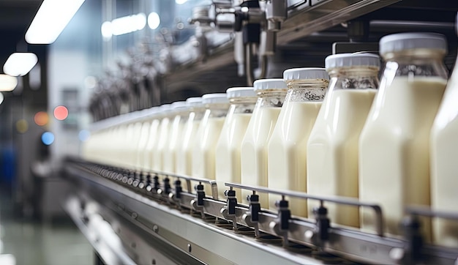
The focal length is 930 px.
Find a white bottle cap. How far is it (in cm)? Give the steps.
Position in the image: (413, 42)
Opposite edges: (380, 43), (445, 40)
Apparent size = √((445 - 380)² + (43 - 40)²) = 65 px
Real size ≈ 6.1 cm
Depth = focal length · real size / apparent size = 930 · 6.1 / 65 = 87.3 cm
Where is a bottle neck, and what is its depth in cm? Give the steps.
Position in the image: (415, 64)
Opposite edges: (385, 64), (444, 64)
Apparent size = 444 - 385 = 59 px
Real size ≈ 5.7 cm
Depth = focal length · real size / apparent size = 930 · 5.7 / 59 = 89.8 cm
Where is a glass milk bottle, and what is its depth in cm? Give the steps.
Position in the image: (402, 128)
Opposite edges: (385, 230), (417, 33)
Apparent size = √((417 - 385)² + (230 - 33)²) = 200 px
Real size ≈ 18.7 cm
Depth = focal length · real size / apparent size = 930 · 18.7 / 200 = 87.0 cm
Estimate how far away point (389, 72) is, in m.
0.892
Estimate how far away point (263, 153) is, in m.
1.162
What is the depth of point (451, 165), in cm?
80.6
